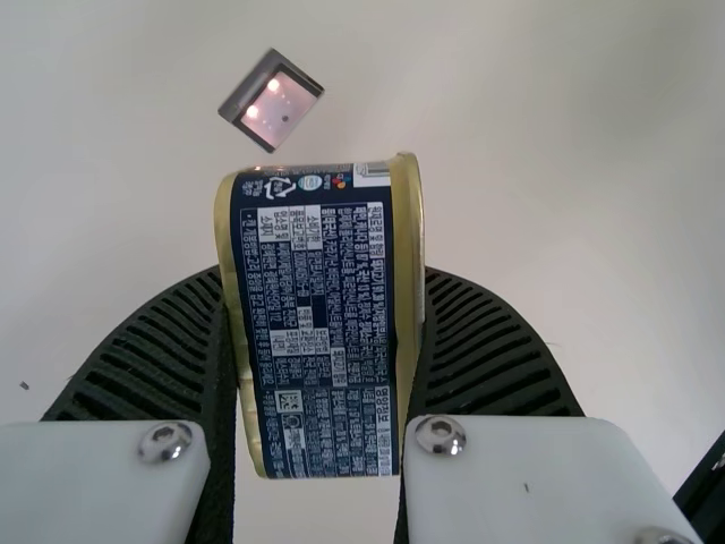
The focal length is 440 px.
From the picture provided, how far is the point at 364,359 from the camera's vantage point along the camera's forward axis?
112 millimetres

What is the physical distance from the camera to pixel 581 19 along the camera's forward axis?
317mm

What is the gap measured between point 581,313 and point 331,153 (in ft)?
0.67

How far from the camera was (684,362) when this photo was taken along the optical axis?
29.6cm

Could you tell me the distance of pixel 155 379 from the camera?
0.09 m

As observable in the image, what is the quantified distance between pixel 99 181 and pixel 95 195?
1.0 cm

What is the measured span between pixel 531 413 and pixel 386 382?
0.04 metres

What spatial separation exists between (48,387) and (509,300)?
324 mm

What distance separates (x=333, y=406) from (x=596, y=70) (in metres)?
0.32

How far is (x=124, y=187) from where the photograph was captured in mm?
313

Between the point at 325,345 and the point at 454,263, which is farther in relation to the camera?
the point at 454,263

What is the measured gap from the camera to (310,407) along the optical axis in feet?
0.38

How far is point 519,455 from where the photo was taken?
64 millimetres

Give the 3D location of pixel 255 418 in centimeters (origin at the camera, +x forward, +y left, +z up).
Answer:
(11.8, 2.9, -4.1)

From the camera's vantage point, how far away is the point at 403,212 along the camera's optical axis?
104mm

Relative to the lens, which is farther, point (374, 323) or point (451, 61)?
point (451, 61)

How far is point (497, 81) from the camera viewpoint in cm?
31.5

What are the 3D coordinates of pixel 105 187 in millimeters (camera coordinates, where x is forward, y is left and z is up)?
(313, 184, 55)

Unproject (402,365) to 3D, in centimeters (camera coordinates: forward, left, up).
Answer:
(11.3, -1.0, -2.6)

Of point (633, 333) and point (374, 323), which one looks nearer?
point (374, 323)

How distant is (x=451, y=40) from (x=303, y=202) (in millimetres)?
271
